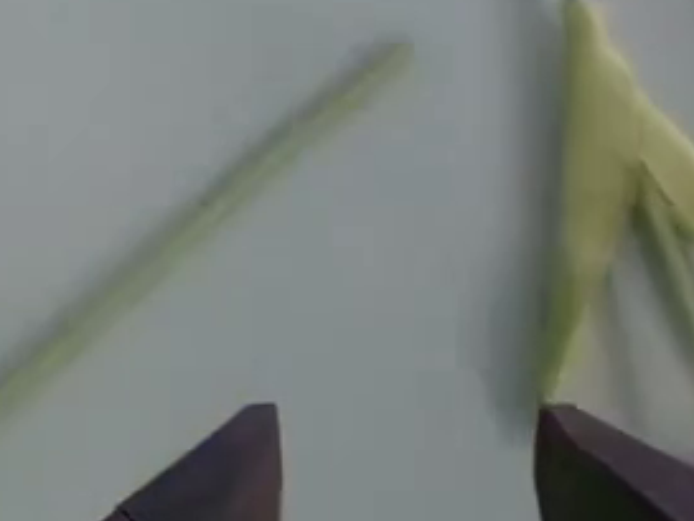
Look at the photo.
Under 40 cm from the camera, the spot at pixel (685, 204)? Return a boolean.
True
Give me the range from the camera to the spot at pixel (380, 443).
18.8 cm.
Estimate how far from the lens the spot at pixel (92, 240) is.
18.8 cm.
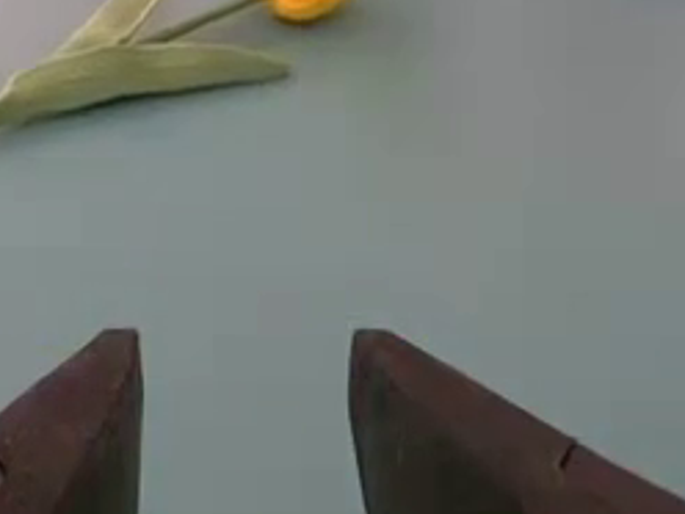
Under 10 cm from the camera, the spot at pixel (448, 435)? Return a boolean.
True
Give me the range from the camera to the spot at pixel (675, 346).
23.1 cm.
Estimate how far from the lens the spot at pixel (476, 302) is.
23.2 cm.
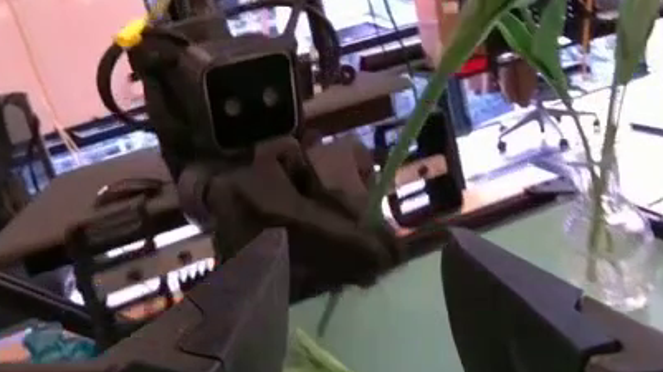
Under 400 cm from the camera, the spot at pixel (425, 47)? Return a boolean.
True
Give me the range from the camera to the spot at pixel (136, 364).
3.7 cm.
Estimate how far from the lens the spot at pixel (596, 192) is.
43.2 cm.
